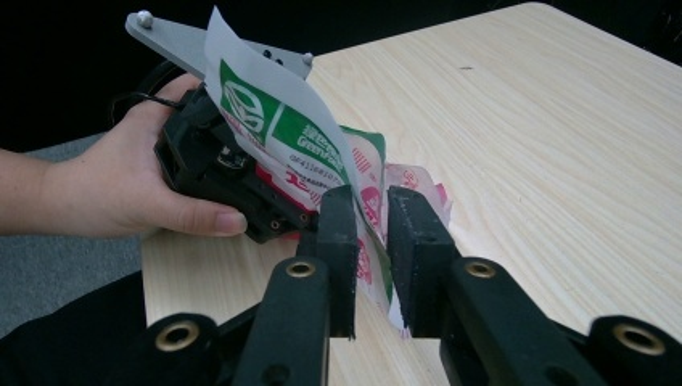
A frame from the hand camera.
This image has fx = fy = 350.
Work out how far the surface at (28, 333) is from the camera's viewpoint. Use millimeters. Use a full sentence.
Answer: The surface at (28, 333) has a depth from the camera of 345 millimeters.
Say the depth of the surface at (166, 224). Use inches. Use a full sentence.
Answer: The depth of the surface at (166, 224) is 7.7 inches.
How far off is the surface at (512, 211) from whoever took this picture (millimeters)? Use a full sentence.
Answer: The surface at (512, 211) is at a depth of 281 millimeters.
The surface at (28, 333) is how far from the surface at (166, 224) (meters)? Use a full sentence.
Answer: Taking depth into account, the surface at (166, 224) and the surface at (28, 333) are 0.288 meters apart.
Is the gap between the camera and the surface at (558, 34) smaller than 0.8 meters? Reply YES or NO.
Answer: YES.
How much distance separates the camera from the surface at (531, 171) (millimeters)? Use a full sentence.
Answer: The distance between the lens and the surface at (531, 171) is 308 millimeters.
